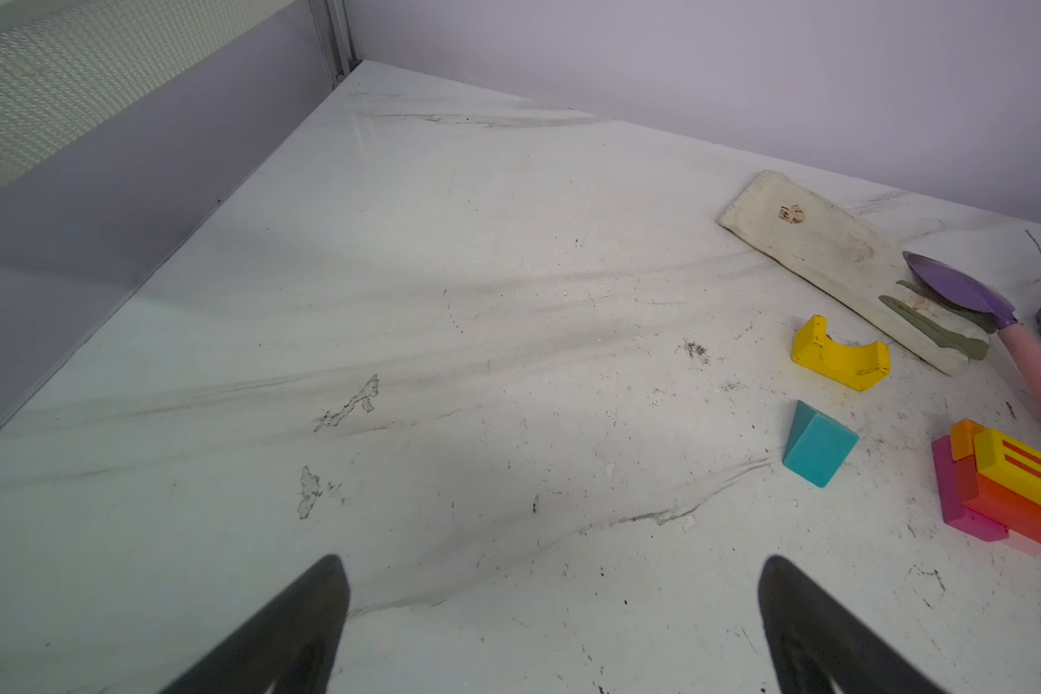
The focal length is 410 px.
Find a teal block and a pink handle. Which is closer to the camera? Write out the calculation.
Teal block: at (820, 442), depth: about 27.5 cm
Pink handle: at (1039, 364), depth: about 33.7 cm
Comparison: 27.5 < 33.7
Answer: teal block
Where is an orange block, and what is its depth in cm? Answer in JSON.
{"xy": [982, 496], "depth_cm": 25.7}
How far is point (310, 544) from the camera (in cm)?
22.1
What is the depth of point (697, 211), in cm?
42.9
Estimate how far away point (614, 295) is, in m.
0.349
